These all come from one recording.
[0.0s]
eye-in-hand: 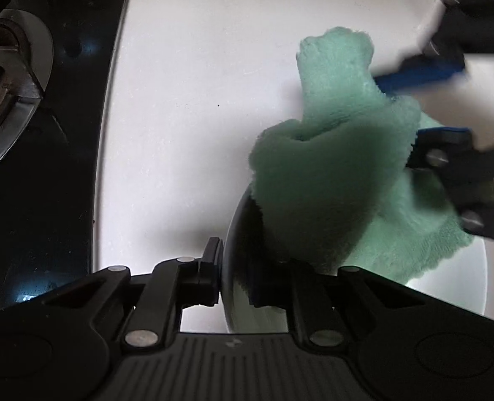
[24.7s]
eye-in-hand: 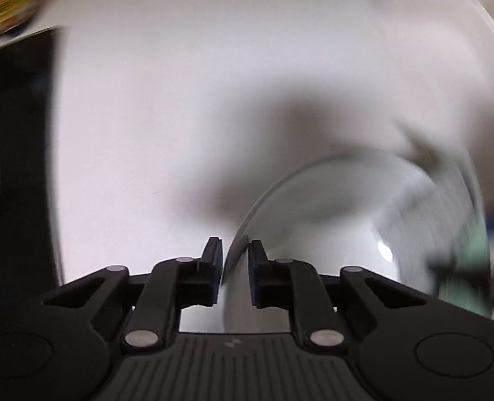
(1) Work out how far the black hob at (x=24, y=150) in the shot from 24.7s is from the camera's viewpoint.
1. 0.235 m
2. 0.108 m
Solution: 1
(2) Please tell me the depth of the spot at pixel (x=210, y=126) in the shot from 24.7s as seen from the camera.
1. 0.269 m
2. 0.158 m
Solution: 1
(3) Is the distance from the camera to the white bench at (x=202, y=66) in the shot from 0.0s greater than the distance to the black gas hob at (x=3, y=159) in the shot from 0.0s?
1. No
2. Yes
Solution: 2
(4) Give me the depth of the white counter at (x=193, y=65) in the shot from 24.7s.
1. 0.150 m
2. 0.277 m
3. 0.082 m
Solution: 2
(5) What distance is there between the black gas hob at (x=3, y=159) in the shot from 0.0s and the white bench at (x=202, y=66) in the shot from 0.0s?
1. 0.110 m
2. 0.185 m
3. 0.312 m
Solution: 2
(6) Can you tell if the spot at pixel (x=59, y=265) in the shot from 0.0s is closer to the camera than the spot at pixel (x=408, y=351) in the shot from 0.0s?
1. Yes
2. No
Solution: 2
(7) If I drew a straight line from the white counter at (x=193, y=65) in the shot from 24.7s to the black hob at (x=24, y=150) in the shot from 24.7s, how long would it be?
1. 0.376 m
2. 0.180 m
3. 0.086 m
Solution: 2
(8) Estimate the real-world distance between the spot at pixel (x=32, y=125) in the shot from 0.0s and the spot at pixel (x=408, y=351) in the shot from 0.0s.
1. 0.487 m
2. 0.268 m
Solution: 2
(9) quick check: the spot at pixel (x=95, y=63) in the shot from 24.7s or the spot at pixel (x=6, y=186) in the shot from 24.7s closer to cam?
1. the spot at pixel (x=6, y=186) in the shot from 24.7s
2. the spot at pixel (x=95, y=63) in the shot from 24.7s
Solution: 1
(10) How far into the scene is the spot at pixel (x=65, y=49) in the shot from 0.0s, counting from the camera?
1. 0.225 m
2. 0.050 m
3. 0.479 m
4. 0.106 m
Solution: 1
